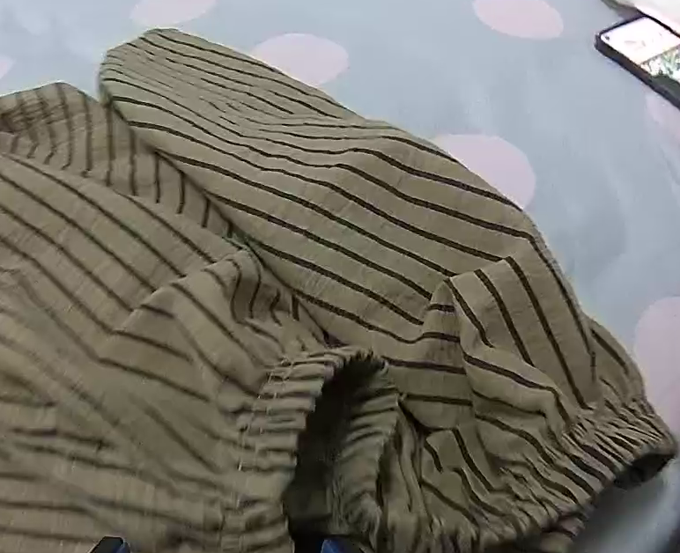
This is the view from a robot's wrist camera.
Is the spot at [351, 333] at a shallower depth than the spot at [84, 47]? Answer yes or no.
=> Yes
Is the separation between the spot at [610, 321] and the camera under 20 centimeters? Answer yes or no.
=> No
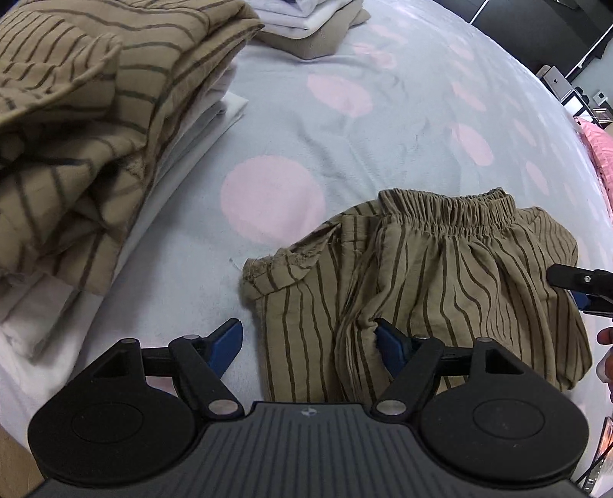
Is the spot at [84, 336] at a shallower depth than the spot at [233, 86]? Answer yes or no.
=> Yes
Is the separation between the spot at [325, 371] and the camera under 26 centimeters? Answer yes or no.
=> Yes
